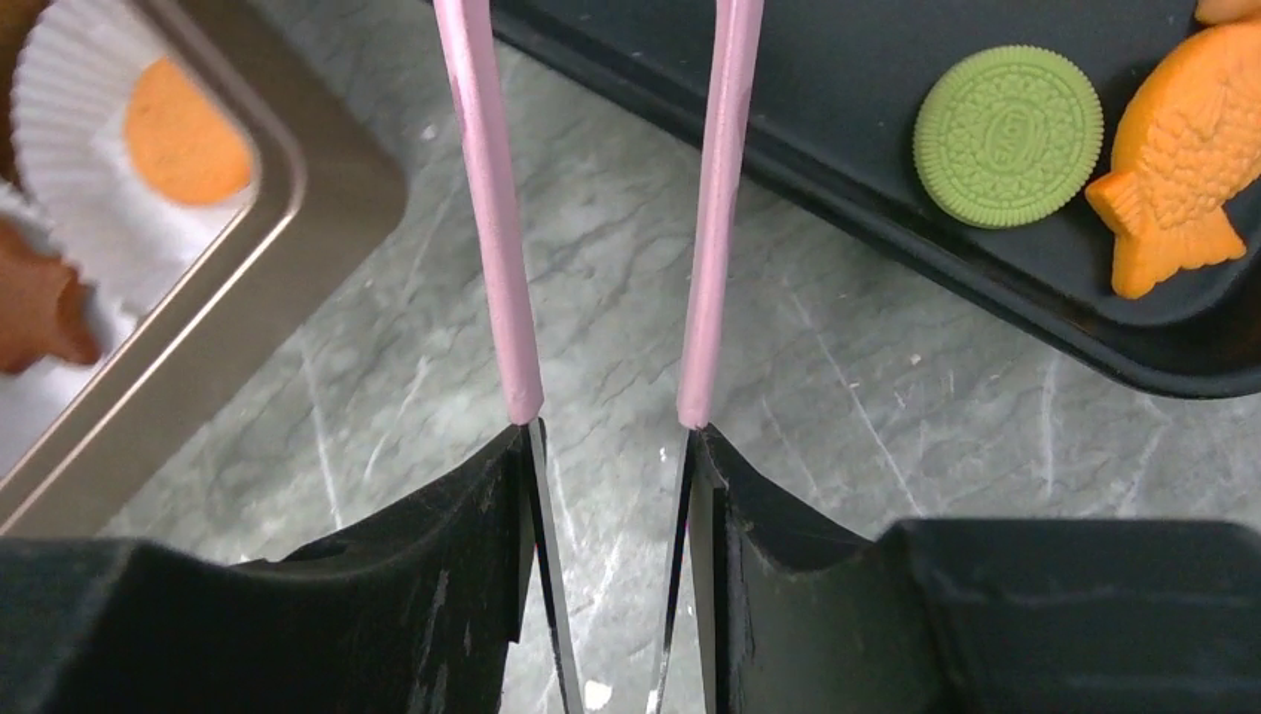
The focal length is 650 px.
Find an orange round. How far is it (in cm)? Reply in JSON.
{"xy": [186, 148], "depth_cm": 18.3}
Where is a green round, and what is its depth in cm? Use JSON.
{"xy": [1008, 122], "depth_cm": 15.9}
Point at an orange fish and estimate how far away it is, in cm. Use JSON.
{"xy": [1188, 133], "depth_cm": 14.6}
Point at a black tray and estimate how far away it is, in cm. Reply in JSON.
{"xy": [855, 58], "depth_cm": 16.9}
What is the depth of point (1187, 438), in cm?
17.5
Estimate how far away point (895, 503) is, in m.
0.187
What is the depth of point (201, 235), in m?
0.191
